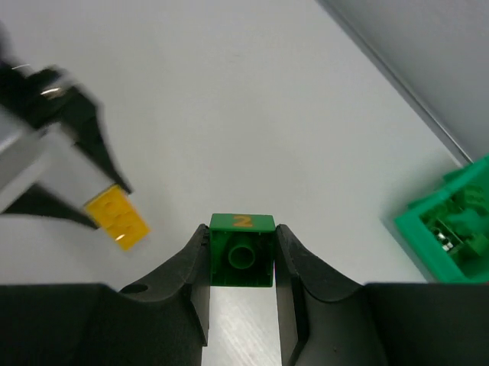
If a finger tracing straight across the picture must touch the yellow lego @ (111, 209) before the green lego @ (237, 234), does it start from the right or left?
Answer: left
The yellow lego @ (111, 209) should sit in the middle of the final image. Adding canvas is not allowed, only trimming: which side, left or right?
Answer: right
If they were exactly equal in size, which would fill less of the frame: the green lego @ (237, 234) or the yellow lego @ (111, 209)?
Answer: the yellow lego
